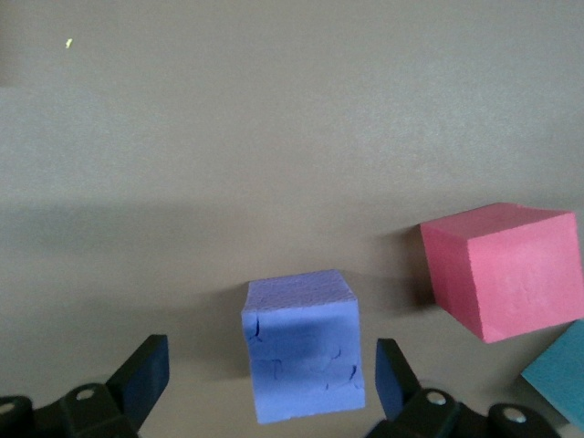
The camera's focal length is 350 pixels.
In the frame, is the pink block near (504,260) to the right or to the left of the purple block near (298,318)? Answer: Right
Considering only up and down in the image, which one takes the gripper away from the purple block near (298,318)? Answer: Down
